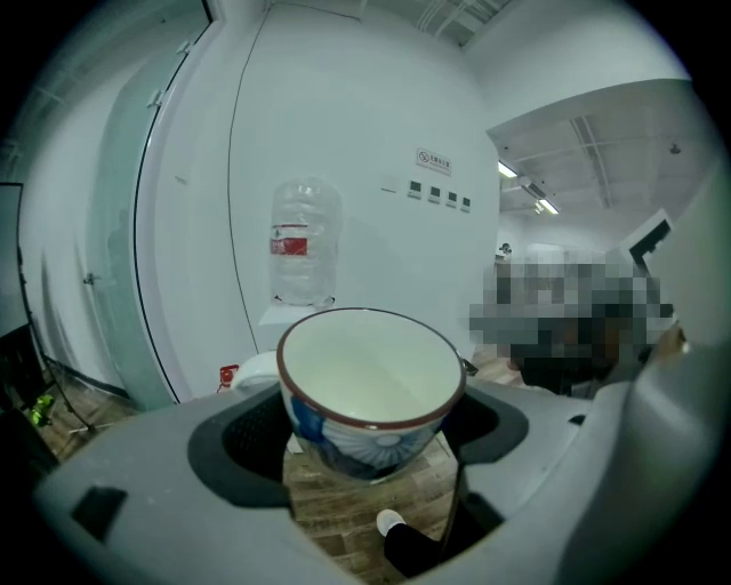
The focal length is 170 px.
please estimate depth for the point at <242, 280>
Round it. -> 27 inches.
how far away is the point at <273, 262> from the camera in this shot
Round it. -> 21 inches.
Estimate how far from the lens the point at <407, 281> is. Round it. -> 38 inches.
